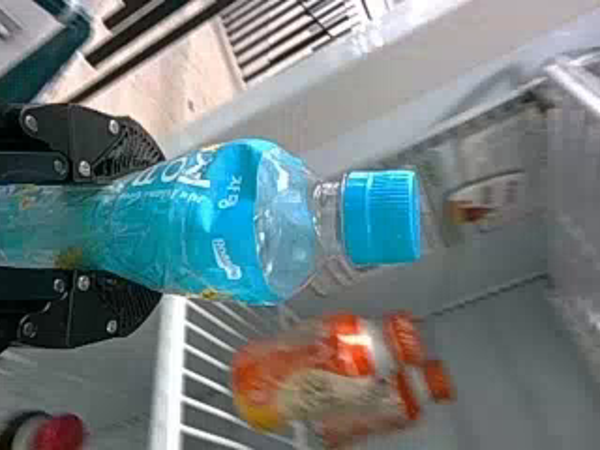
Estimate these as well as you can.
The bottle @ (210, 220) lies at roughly 105 millimetres from the camera.
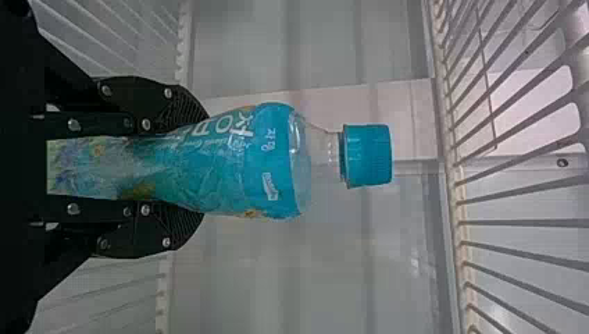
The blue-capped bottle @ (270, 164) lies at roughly 132 millimetres from the camera.
